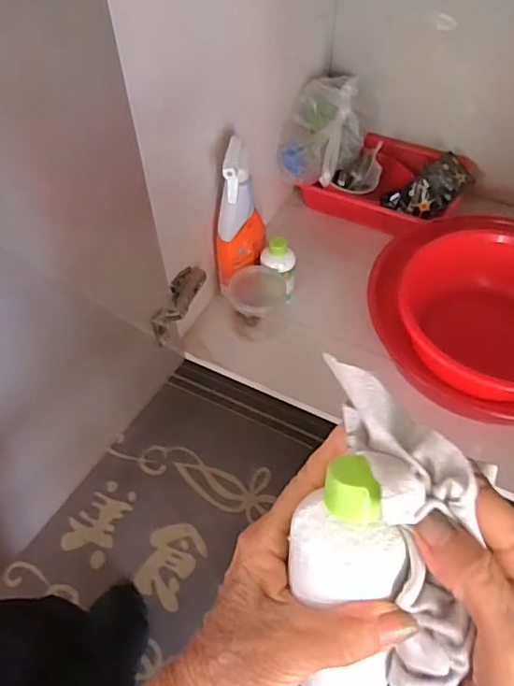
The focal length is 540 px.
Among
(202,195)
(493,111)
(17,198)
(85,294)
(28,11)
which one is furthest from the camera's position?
(493,111)

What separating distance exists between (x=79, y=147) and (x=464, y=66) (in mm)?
731

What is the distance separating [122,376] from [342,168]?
1.792 feet

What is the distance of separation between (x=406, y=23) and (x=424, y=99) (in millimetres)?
126

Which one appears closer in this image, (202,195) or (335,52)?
(202,195)

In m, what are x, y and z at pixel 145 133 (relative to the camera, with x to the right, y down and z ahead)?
(-0.120, -0.225, 0.583)

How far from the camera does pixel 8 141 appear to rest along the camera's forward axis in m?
0.43

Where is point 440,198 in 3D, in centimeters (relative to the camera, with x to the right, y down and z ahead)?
(30.2, -23.8, 89.5)

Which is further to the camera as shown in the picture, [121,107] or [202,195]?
[202,195]

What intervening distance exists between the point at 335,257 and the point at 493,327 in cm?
26.9

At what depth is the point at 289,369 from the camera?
849 millimetres

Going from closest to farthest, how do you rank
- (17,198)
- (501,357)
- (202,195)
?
(17,198) < (202,195) < (501,357)

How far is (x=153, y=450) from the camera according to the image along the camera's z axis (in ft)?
2.66

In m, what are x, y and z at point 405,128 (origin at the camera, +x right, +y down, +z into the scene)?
(0.275, -0.398, 1.008)

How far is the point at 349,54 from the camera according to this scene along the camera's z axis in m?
0.96

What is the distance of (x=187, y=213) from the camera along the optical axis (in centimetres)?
70.3

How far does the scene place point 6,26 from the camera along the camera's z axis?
15.25 inches

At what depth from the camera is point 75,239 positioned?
1.710 ft

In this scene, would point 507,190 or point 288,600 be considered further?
point 507,190

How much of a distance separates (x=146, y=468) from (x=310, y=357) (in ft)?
0.97

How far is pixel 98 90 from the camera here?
0.46m

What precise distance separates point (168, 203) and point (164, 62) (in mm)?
154

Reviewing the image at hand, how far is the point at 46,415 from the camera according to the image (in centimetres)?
60.4
